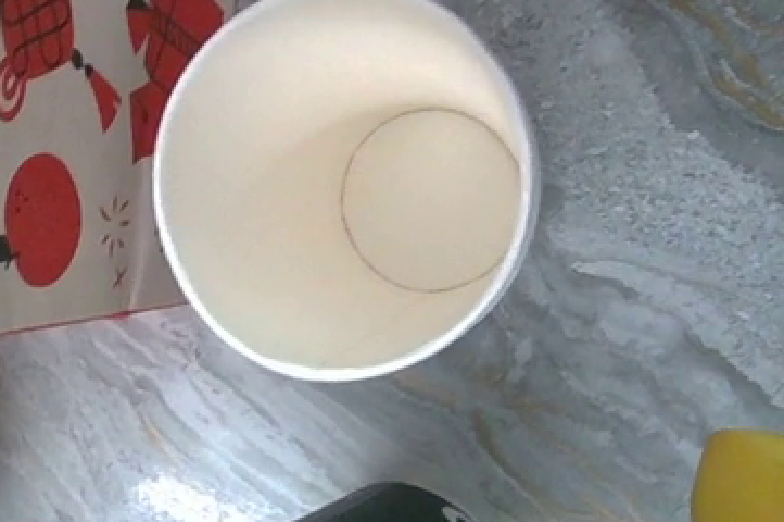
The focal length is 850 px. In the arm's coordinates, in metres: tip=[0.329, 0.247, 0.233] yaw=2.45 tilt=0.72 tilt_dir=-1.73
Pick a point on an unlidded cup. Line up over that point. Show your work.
Unlidded cup: at (344, 179)
Spot straight below the gripper: (536, 353)
Gap right in the picture ≈ -0.056 m
Gap up in the picture ≈ 0.060 m
Picture right, in the arm's axes = (cos(yaw), sin(yaw)) = (cos(2.45), sin(2.45)) = (-0.770, 0.638)
Picture up, in the arm's axes = (-sin(yaw), cos(yaw)) = (-0.638, -0.770)
Move = gap right × picture right + gap up × picture up = -0.056 × (-0.770, 0.638) + 0.060 × (-0.638, -0.770) = (0.005, -0.082) m
Target = tip + move = (0.329, 0.247) + (0.005, -0.082) = (0.334, 0.165) m
Length of the move = √(0.005² + (-0.082)²) = 0.082 m
Lined up before the move (within 0.02 m)? 0.082 ≥ 0.02, so no
